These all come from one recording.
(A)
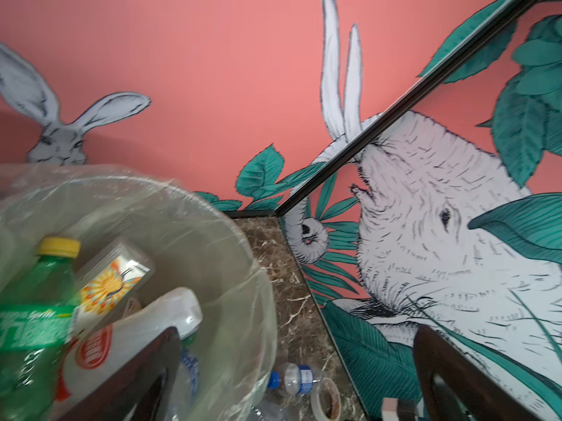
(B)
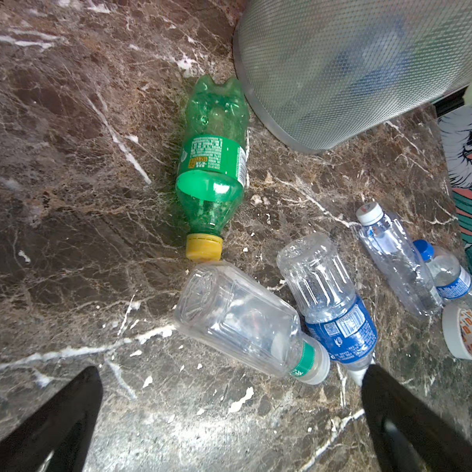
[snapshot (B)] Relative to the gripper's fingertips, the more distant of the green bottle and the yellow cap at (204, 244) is the green bottle.
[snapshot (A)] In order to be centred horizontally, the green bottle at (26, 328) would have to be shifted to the right.
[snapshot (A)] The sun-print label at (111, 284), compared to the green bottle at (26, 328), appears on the right side in the image.
